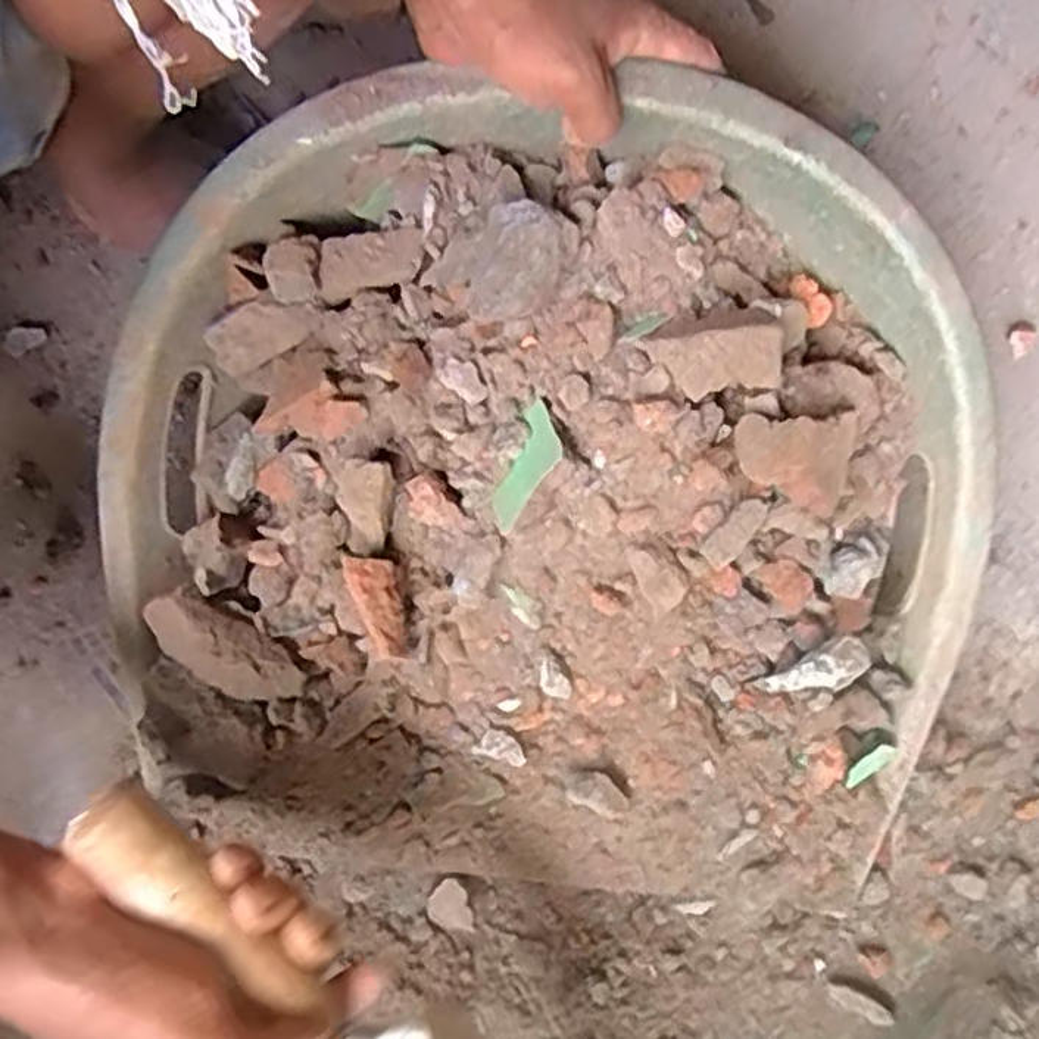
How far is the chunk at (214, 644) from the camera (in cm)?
45.3
